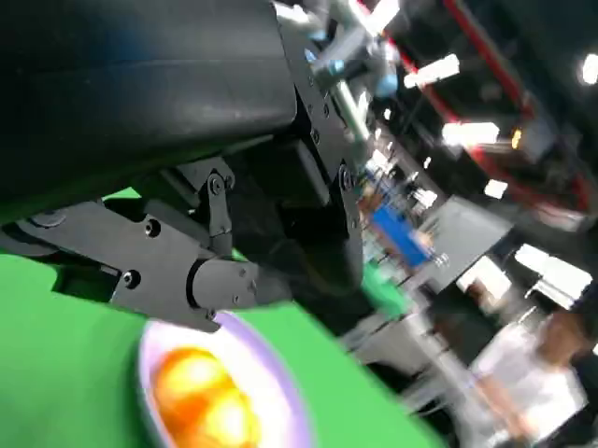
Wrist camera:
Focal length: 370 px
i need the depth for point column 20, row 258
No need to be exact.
~0.28 m.
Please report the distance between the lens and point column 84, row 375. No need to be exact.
~0.25 m.
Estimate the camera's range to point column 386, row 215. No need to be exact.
~1.20 m.
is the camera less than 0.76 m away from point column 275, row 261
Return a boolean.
False
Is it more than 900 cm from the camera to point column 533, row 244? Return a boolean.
False
